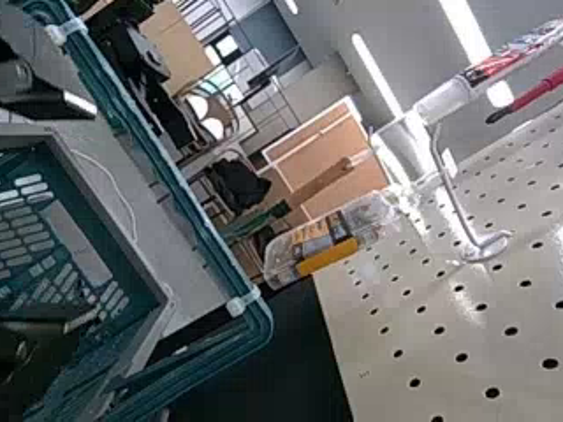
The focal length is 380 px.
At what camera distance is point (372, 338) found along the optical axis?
27.2cm

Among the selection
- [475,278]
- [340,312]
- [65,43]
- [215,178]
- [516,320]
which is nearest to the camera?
[65,43]

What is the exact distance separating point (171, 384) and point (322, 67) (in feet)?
15.522

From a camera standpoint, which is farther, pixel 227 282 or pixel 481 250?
pixel 481 250

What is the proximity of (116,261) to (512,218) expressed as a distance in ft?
1.112

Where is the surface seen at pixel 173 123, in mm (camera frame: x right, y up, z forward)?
(-132, 106, 456)

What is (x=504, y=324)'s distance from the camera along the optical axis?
21.7 centimetres

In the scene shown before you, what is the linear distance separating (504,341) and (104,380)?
0.242 metres

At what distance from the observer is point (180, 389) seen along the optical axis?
0.196 meters

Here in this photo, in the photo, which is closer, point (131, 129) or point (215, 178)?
point (131, 129)

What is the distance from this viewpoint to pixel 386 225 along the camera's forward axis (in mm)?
255

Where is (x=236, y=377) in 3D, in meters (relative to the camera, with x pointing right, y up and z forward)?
(-0.056, -0.204, 0.466)

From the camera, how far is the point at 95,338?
35.9cm

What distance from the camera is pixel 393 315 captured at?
282 mm

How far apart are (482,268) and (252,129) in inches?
171.58

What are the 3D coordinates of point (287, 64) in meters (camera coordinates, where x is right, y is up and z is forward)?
(0.062, 1.684, 4.369)

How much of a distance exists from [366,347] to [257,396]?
194mm

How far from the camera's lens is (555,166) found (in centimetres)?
35.2

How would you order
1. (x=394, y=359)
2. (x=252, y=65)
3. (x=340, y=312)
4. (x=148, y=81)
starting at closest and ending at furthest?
(x=394, y=359) < (x=340, y=312) < (x=148, y=81) < (x=252, y=65)

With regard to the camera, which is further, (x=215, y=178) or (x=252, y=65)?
(x=252, y=65)

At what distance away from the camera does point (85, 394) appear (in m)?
0.242

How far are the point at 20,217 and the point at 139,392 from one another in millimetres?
232

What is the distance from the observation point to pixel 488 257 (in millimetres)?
278
